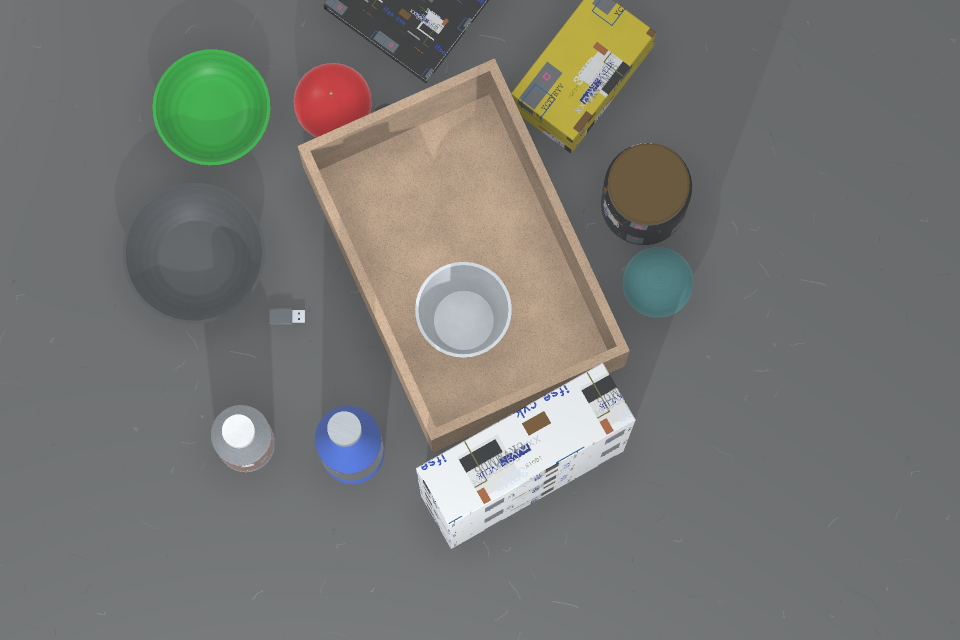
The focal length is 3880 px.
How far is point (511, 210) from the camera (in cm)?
369.8
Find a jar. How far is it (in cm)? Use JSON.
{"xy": [646, 193], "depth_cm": 358.2}
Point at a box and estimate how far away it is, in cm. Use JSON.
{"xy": [582, 70], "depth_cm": 364.4}
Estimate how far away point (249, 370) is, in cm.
368.2
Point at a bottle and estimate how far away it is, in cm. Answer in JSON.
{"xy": [243, 438], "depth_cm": 355.3}
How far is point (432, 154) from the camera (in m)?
3.71
